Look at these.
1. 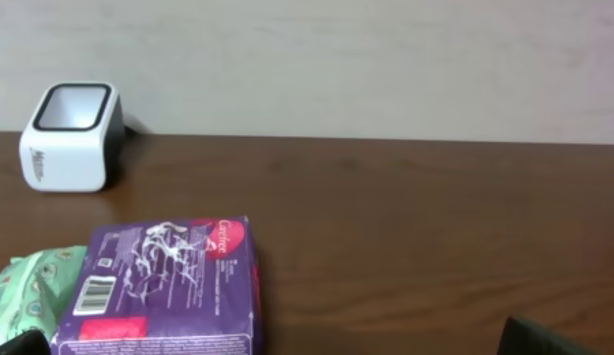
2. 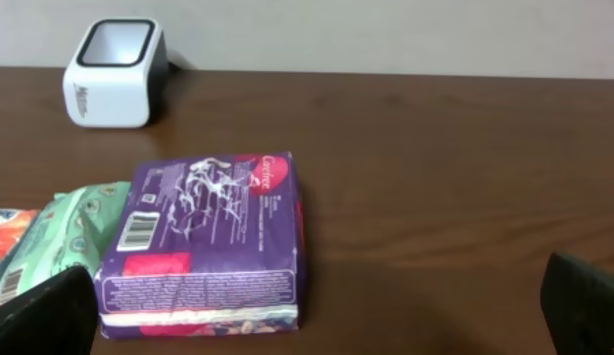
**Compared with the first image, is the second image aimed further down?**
yes

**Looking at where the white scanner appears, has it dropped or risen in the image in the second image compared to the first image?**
risen

